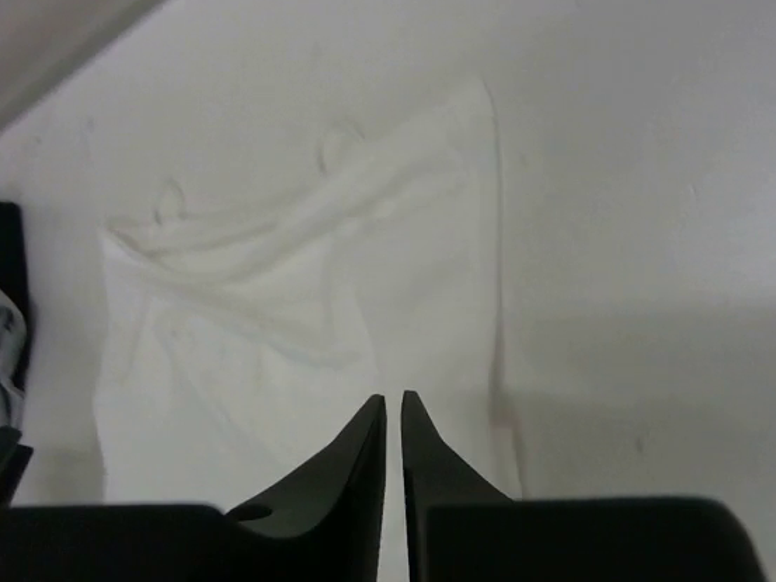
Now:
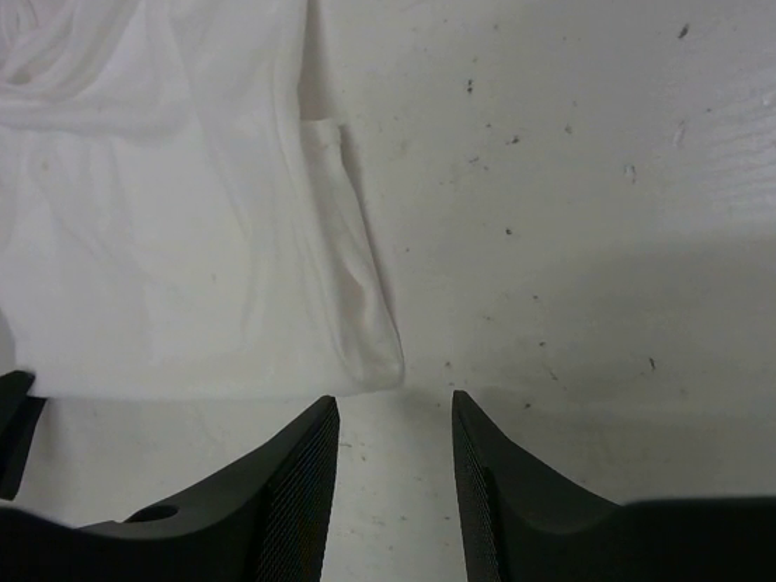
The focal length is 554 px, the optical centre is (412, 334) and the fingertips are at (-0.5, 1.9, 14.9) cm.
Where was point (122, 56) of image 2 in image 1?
[285, 285]
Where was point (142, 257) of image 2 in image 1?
[278, 453]
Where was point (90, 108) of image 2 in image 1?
[238, 311]
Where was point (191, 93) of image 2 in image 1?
[373, 351]
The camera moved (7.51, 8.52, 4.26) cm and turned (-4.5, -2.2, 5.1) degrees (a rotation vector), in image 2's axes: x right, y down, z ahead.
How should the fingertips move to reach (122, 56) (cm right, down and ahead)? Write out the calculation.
In image 1: (285, 285)
Lens distortion: small
Without the rotation = (285, 285) rotated by (4.5, 2.2, -5.1) degrees = (300, 252)
Shift in y = 252 - 56 = 196 px
Pixels from centre = 252 - 334 = -82 px
Depth = (focal length · move down - pixels from centre · move ahead) / shift = (554 · 8.52 - (-82) · 4.26) / 196 = (4720.08 - (-349.32)) / 196 = 5069.4 / 196 = 25.9 cm
Right of the camera ≈ -13.7 cm
Down from the camera ≈ -13.2 cm
Offset = (right, down, depth) - fingertips = (-13.7, -13.2, 25.9) - (-0.5, 1.9, 14.9) = (-13.2, -15.1, 11.0) cm
Would the fingertips close on that exact spot? no
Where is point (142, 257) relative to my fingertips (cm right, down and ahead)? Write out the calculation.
In image 1: (278, 453)
Lens distortion: small
Without the rotation = (278, 453) rotated by (4.5, 2.2, -5.1) degrees = (311, 418)
Shift in x = 311 - 142 = 169 px
Pixels from centre = 311 - 412 = -101 px
Depth = (focal length · move right - pixels from centre · move ahead) / shift = (554 · 7.51 - (-101) · 4.26) / 169 = (4160.54 - (-430.26)) / 169 = 4590.8 / 169 = 27.2 cm
Right of the camera = (x - centre x) · depth / focal length = (142 - 412) · 27.2 / 554 = -13.3 cm
Down from the camera = (y - centre y) · depth / focal length = (257 - 334) · 27.2 / 554 = -3.8 cm
Offset = (right, down, depth) - fingertips = (-13.3, -3.8, 27.2) - (-0.5, 1.9, 14.9) = (-12.8, -5.7, 12.3) cm
Would the fingertips close on that exact spot? no
